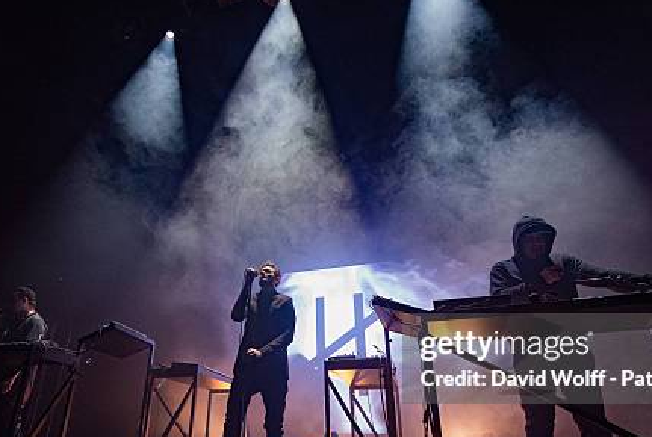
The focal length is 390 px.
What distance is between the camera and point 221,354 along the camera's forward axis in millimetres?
6077

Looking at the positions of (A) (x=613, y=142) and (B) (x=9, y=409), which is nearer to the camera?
(B) (x=9, y=409)

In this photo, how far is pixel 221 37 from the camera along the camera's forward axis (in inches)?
282

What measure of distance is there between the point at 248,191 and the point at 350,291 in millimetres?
2579

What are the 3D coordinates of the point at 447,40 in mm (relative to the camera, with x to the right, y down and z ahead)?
(1942, -2836, 6663)

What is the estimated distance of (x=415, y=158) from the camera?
663cm

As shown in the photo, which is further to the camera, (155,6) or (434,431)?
(155,6)

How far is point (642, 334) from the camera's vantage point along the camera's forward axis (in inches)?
174

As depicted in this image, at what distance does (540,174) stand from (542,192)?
0.28 metres

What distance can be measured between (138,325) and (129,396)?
1.16m

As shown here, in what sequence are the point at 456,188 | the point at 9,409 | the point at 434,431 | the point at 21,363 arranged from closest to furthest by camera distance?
the point at 434,431, the point at 21,363, the point at 9,409, the point at 456,188

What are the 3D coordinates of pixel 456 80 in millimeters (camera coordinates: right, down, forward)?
(2050, -2142, 6481)

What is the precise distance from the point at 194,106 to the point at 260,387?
5945 millimetres

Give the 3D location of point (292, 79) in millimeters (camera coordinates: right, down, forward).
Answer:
(-599, -2454, 7288)

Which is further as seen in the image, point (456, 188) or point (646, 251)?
point (456, 188)

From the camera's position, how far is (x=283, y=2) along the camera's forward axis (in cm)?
728

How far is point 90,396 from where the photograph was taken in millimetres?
5931

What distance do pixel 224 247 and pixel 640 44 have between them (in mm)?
6571

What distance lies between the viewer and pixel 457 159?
20.6 ft

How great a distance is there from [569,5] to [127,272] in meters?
7.87

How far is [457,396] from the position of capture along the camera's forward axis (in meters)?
5.00

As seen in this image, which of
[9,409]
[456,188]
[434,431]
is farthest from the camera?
[456,188]

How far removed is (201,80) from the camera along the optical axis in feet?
24.4
